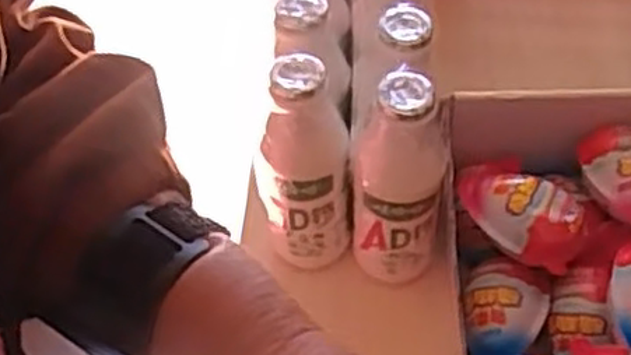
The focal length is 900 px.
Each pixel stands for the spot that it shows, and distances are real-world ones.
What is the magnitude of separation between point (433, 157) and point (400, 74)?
0.156 ft

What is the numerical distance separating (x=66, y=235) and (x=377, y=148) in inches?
7.56

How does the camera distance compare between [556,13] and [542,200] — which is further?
[556,13]

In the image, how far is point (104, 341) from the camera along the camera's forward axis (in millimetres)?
320

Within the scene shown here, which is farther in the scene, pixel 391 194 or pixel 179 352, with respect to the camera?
pixel 391 194

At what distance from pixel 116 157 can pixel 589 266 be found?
282mm

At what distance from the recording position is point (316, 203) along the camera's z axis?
0.511 metres

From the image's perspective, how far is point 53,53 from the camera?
367 mm

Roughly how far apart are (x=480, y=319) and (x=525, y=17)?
0.291 metres

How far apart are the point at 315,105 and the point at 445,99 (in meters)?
0.095

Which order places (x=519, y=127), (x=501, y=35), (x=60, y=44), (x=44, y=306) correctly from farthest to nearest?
(x=501, y=35) → (x=519, y=127) → (x=60, y=44) → (x=44, y=306)

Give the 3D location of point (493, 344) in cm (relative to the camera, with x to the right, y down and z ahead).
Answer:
(9.5, 9.0, 48.9)

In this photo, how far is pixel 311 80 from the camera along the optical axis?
1.525 ft

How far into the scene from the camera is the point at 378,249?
0.532 meters

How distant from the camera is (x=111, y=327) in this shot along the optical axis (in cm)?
32.4

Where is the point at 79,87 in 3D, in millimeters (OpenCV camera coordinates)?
(-92, -35, 350)

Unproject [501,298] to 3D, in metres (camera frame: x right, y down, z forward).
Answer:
(0.101, 0.066, 0.495)

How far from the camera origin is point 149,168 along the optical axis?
357 mm

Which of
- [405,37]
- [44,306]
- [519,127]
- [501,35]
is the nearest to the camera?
[44,306]

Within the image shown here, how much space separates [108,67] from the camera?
36.5 centimetres

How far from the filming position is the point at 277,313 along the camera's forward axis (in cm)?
31.9

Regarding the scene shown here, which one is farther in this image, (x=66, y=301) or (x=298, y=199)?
(x=298, y=199)

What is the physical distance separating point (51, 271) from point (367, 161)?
202 mm
